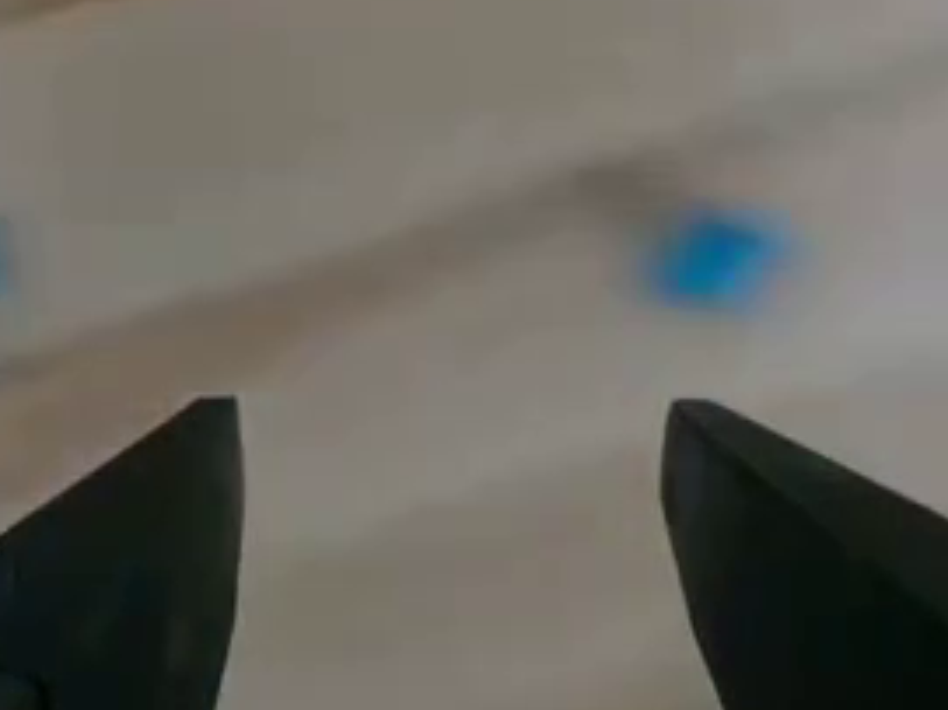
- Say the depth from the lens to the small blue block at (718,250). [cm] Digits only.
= 16.8
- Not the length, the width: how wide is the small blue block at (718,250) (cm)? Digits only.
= 2.1
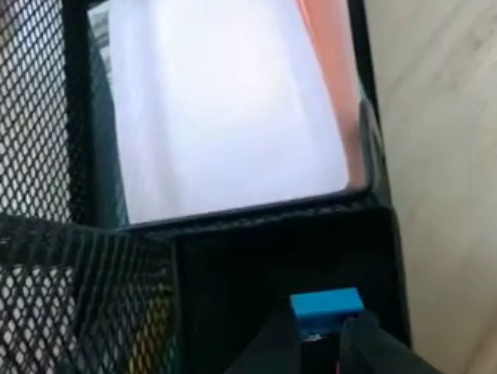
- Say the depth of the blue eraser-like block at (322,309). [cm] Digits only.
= 10.5
